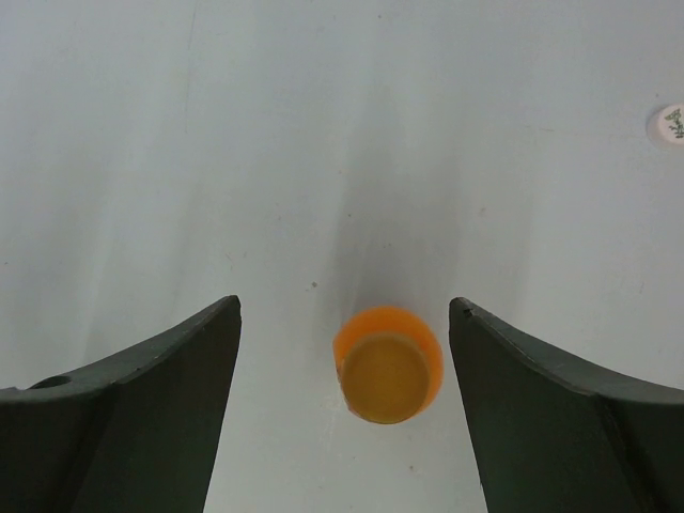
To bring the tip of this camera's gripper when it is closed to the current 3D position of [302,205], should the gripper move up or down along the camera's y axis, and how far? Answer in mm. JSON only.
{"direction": "up", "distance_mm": 57}

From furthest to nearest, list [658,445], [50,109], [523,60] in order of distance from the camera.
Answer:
1. [50,109]
2. [523,60]
3. [658,445]

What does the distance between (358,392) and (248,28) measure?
303 millimetres

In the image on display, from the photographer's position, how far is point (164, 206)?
0.328m

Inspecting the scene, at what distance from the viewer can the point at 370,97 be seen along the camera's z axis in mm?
321

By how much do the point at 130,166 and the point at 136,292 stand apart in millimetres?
102

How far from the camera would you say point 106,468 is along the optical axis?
68 mm

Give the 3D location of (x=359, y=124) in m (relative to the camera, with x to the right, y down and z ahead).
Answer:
(0.010, -0.103, 0.319)

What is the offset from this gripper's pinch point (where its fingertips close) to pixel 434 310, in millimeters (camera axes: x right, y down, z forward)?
(64, 20, 149)

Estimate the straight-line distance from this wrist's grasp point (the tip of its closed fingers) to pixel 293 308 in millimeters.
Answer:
165

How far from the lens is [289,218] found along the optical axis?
0.317m

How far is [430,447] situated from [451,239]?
0.147m

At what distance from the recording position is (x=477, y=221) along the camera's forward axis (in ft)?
0.992

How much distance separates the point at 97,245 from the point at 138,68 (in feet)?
0.492

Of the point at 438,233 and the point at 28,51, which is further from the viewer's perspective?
the point at 28,51

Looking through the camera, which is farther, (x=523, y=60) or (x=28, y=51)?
(x=28, y=51)

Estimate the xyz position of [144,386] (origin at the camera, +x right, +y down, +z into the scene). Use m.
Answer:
(-0.039, 0.025, 0.080)

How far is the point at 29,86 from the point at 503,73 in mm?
391

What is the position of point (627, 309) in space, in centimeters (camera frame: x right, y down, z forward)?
(19.4, 3.5, 28.5)

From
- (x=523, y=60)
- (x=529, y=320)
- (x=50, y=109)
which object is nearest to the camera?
(x=529, y=320)

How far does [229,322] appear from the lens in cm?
13.6

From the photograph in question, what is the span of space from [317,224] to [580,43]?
23.9 cm

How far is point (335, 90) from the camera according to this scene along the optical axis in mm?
324

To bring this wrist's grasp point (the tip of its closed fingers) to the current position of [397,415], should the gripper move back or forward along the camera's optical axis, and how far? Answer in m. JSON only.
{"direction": "forward", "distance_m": 0.032}

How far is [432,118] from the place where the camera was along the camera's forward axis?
31.4 cm

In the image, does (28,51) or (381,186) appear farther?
(28,51)

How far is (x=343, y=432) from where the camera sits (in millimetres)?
296
